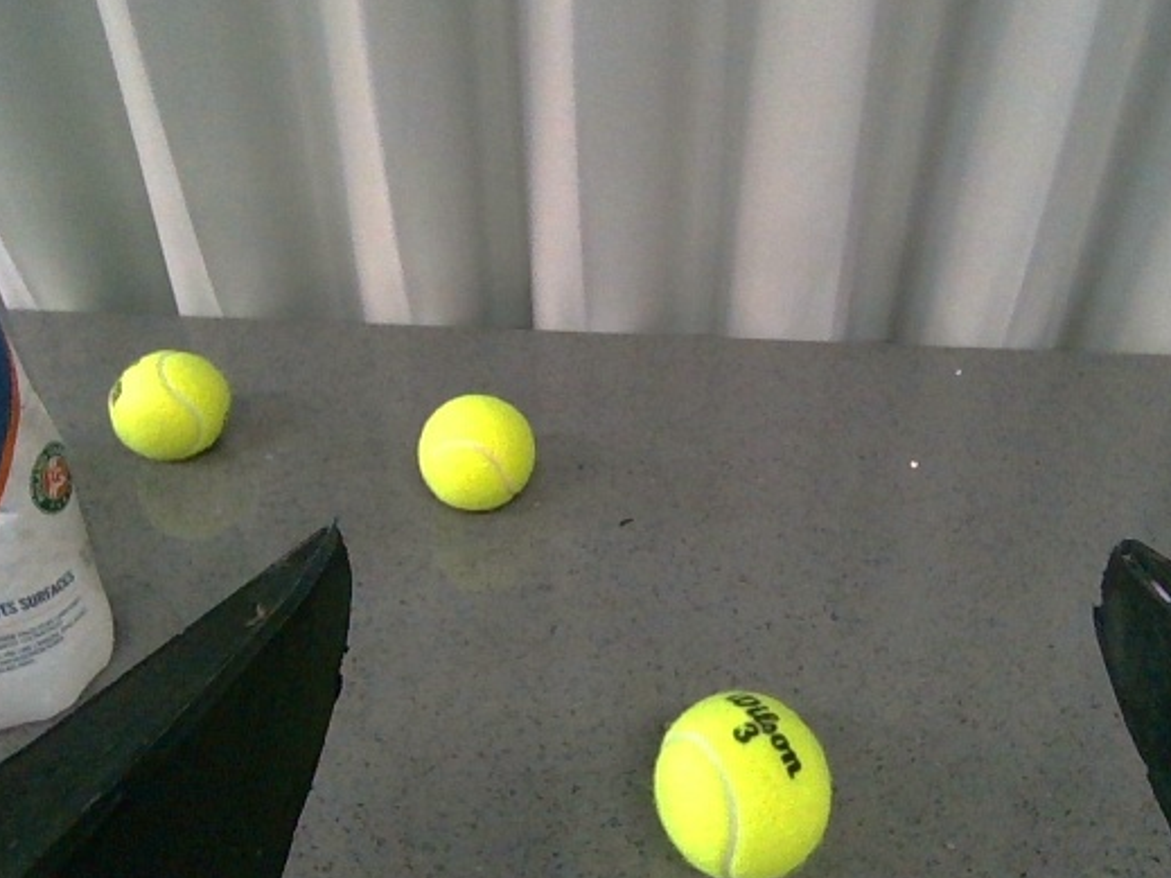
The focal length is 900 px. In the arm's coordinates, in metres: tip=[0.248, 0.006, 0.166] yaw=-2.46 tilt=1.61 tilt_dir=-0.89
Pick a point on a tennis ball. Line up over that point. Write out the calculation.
Tennis ball: pixel (743, 788)
Spot straight below the gripper: below the picture
Offset right in the picture ≈ 0.025 m
Offset up in the picture ≈ 0.129 m
Picture right, in the arm's axes = (cos(yaw), sin(yaw)) = (cos(-2.46), sin(-2.46)) = (-0.777, -0.630)
Picture up, in the arm's axes = (-sin(yaw), cos(yaw)) = (0.630, -0.777)
Move = offset right × picture right + offset up × picture up = 0.025 × (-0.777, -0.630) + 0.129 × (0.630, -0.777) = (0.062, -0.116) m
Target = tip + move = (0.248, 0.006) + (0.062, -0.116) = (0.310, -0.110) m
Distance to move = √(0.062² + (-0.116)²) = 0.132 m
Already lined up (within 0.02 m)? 0.132 ≥ 0.02, so no
